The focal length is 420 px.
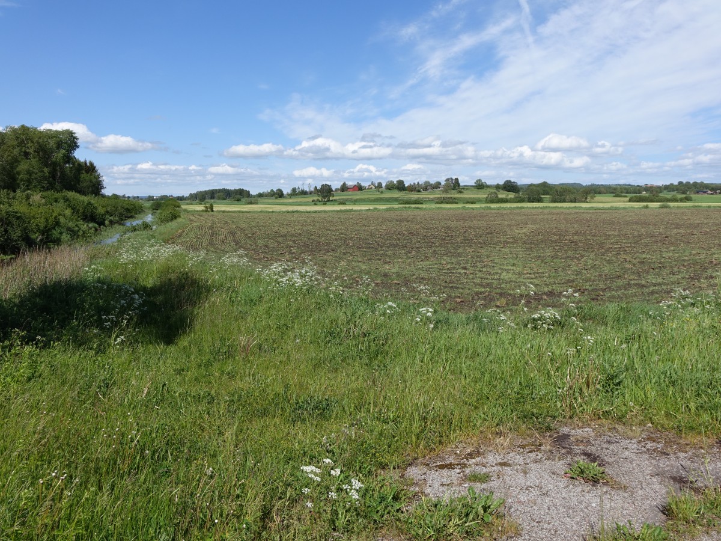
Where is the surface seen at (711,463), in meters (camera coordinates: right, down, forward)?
(3.00, 1.65, 3.60)

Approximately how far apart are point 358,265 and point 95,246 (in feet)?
44.0

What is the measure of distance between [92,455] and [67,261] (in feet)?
36.9

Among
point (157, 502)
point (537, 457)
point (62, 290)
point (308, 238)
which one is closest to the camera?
point (157, 502)

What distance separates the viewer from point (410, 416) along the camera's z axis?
184 inches

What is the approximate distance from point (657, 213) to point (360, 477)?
83.8 m

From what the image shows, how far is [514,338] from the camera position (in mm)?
7309

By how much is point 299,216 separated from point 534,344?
68.6 metres

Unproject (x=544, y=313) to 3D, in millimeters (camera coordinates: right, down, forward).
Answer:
(3960, 924, 9055)

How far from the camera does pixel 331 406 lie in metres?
5.13

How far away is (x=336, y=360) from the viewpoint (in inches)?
270

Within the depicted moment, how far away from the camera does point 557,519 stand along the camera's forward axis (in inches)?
118

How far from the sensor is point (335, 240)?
109 feet

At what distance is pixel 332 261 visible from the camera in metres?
21.7

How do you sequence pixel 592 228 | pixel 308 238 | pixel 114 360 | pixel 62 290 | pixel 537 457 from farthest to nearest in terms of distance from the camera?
1. pixel 592 228
2. pixel 308 238
3. pixel 62 290
4. pixel 114 360
5. pixel 537 457

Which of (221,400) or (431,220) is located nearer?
(221,400)

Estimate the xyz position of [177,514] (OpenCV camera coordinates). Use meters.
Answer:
(-1.32, 1.76, 3.04)

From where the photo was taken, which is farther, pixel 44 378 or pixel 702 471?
pixel 44 378

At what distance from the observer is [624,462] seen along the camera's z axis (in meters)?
3.69

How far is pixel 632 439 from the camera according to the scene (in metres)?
4.12

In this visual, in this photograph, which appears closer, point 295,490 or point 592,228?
point 295,490

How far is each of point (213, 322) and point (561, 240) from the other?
97.4 ft

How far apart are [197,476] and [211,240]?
106 ft
